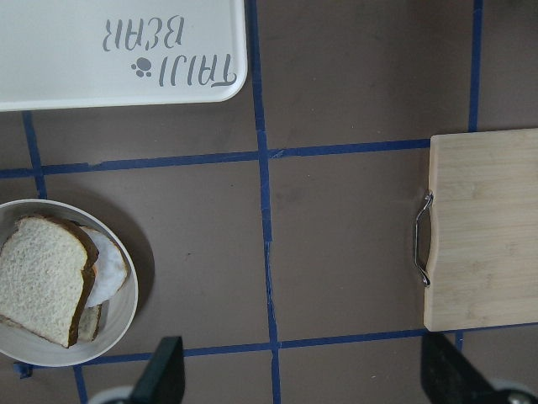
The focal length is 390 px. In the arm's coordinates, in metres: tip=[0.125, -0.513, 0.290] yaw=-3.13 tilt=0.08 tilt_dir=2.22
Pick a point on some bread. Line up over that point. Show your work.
Bread: pixel (47, 258)
Spot straight below the gripper: (270, 209)
Error right in the picture ≈ -0.231 m
Error up in the picture ≈ -0.036 m
Picture right, in the arm's axes = (cos(yaw), sin(yaw)) = (cos(-3.13), sin(-3.13)) = (-1.000, -0.012)
Picture up, in the arm's axes = (-sin(yaw), cos(yaw)) = (0.012, -1.000)
Move = error right × picture right + error up × picture up = -0.231 × (-1.000, -0.012) + (-0.036) × (0.012, -1.000) = (0.231, 0.039) m
New position = tip + move = (0.125, -0.513) + (0.231, 0.039) = (0.356, -0.474) m
Distance to move = √(0.231² + 0.039²) = 0.234 m
Lined up already (within 0.02 m)? 0.234 ≥ 0.02, so no
